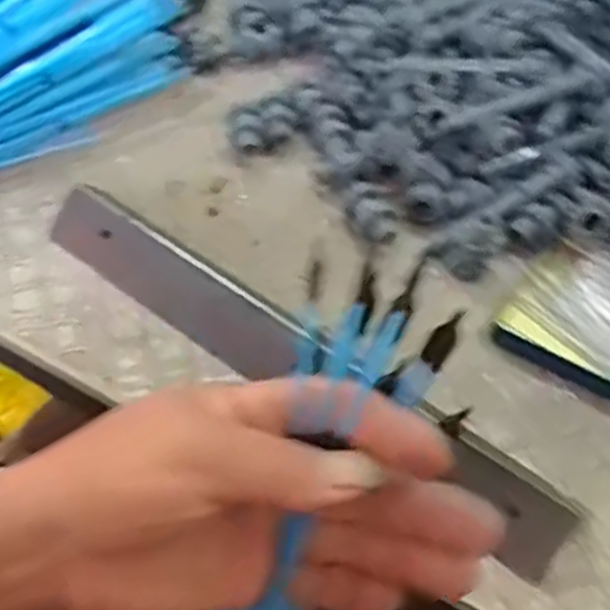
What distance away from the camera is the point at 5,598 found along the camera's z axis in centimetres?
24.6

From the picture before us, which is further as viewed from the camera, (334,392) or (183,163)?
(183,163)

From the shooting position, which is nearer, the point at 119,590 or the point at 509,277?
the point at 119,590

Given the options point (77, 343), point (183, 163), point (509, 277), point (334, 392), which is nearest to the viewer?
point (334, 392)

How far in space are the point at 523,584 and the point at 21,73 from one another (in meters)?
0.399

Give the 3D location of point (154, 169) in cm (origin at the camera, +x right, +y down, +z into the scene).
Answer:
(-10.0, -8.8, 53.8)

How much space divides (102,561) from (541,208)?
1.122ft

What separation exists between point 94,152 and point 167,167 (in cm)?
4.9

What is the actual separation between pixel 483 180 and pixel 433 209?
32mm

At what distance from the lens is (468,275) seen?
47.8 centimetres

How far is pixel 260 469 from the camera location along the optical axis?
242 millimetres

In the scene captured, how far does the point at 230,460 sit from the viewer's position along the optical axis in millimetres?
239

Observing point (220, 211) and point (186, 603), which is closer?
point (186, 603)

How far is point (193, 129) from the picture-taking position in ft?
1.824

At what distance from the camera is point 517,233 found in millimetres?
493

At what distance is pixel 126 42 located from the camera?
21.02 inches

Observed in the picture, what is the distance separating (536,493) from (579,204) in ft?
0.607

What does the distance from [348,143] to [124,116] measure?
0.150 meters

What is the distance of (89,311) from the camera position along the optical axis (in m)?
0.434

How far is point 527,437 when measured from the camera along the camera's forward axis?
1.374ft

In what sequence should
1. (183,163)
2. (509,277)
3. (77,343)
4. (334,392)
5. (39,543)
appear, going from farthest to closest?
(183,163) > (509,277) > (77,343) > (334,392) > (39,543)

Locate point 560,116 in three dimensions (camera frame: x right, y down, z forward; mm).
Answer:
(143, -107, 514)

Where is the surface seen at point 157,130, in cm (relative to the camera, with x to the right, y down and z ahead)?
(-9.9, -11.5, 54.7)
